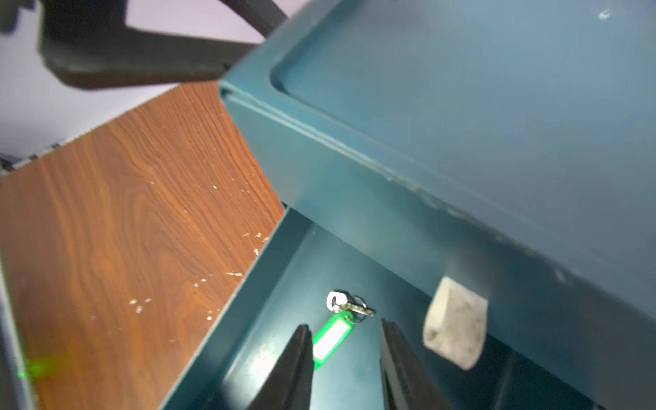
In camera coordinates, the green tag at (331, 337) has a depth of 0.20 m.
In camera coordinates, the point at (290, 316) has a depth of 0.21 m.
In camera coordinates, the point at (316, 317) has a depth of 0.21 m.
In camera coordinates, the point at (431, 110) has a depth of 0.07 m.
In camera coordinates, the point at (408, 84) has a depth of 0.08 m.
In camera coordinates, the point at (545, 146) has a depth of 0.07 m.
